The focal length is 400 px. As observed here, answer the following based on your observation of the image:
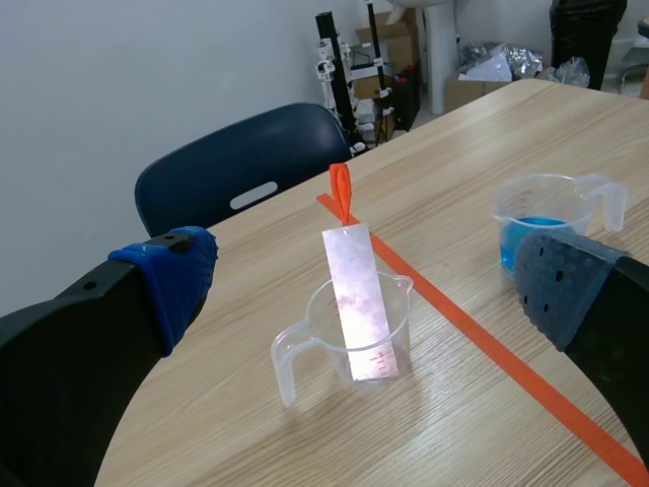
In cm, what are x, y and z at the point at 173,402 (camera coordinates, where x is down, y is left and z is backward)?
(16.3, 16.6, -42.6)

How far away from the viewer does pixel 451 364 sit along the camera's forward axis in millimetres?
387

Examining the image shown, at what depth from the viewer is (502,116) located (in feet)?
2.428

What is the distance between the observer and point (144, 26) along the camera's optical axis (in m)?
1.148

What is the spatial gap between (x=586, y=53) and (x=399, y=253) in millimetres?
2168

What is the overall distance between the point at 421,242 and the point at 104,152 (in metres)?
0.963

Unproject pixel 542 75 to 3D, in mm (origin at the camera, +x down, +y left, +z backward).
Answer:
(-916, -1119, -2063)

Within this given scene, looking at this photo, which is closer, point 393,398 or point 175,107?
point 393,398

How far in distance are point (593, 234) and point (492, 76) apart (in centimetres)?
199.8

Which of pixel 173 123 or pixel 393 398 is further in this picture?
pixel 173 123

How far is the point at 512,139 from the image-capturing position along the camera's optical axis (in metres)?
0.669

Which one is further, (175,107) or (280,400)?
(175,107)

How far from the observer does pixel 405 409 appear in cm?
36.4

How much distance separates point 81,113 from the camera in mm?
1018

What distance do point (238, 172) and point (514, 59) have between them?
1926 mm

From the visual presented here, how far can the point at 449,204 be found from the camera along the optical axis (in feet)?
1.892

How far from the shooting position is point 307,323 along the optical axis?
1.169ft
